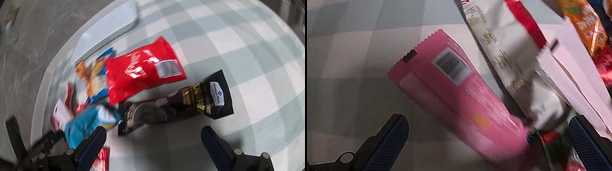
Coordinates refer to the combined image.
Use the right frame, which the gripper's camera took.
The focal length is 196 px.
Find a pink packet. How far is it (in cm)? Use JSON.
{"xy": [459, 102], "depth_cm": 11.5}
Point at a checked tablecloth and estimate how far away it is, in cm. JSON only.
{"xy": [336, 10], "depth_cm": 18.3}
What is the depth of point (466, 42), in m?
0.176
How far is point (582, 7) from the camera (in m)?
0.178
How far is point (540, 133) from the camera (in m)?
0.116
